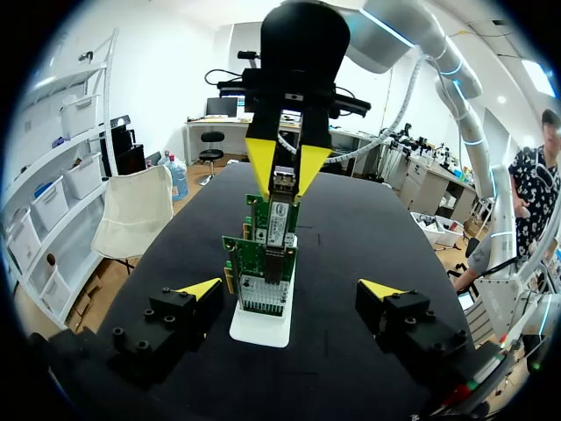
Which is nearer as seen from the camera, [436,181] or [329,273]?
[329,273]

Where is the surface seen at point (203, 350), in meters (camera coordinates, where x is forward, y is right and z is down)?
(0.173, -0.111, 0.176)

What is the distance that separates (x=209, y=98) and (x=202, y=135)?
1154 millimetres

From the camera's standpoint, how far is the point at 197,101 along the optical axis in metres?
2.315

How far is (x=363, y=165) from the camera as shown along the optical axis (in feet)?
9.163

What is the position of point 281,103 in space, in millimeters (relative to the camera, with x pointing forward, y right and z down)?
(136, -6, -94)

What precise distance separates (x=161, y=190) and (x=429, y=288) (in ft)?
4.230

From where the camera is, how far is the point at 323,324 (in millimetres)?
232

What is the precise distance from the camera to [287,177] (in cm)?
12.8

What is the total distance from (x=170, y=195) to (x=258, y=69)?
1.038m

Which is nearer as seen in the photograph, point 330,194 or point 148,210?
point 330,194

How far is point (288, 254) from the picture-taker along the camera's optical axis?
0.503 ft

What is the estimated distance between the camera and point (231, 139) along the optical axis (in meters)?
2.892

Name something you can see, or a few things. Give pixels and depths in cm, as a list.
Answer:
- optical module (284, 179): 12.7 cm

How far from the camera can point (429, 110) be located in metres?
2.099

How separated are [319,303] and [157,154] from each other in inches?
96.86

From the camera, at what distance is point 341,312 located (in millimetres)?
250

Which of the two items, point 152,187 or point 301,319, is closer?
point 301,319
